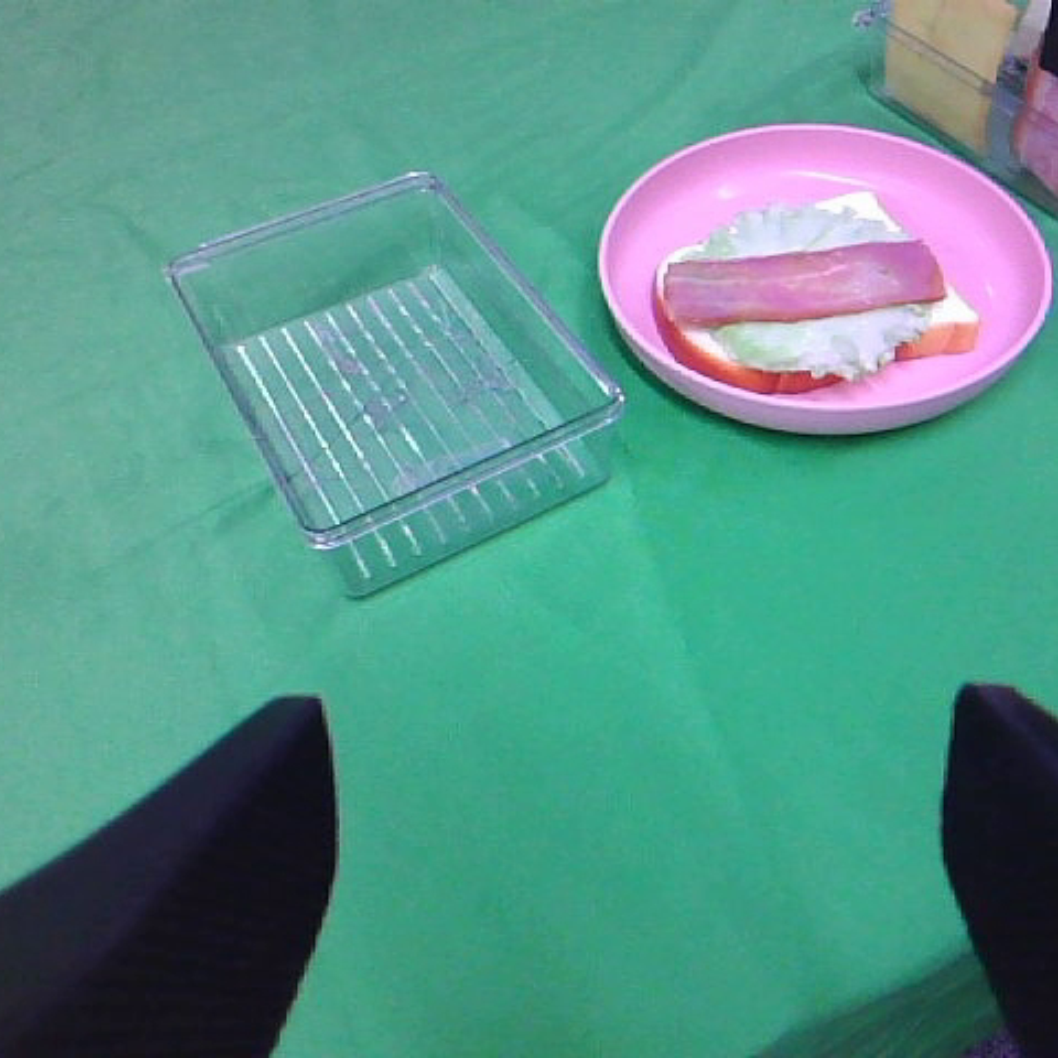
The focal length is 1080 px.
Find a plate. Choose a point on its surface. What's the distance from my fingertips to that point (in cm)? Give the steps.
Where the fingertips would meet: at (634, 766), depth: about 12.1 cm
Plate: at (988, 247), depth: about 54.1 cm
Ahead = object depth - fingertip depth = 54.1 - 12.1 = 42.0 cm
Right of the fingertips: about 17.5 cm
Down from the fingertips: about -14.7 cm
Distance = sqrt(ahead^2 + right^2 + down^2) = sqrt(42.0^2 + 17.5^2 + (-14.7)^2) = 47.8 cm
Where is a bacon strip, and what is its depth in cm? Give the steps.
Position in the image: (807, 285)
Opposite edges: (664, 298), (940, 271)
Size in the image = sqrt((940 - 664)^2 + (298 - 271)^2) = 277 px
Actual size: about 12.9 cm
Depth = focal length * actual size / size in the image = 1080 * 12.9 / 277 = 50.3 cm
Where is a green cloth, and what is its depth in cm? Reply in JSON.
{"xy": [642, 732], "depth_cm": 39.2}
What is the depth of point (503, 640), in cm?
41.9
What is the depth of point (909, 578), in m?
0.434
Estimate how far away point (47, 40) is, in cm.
73.0
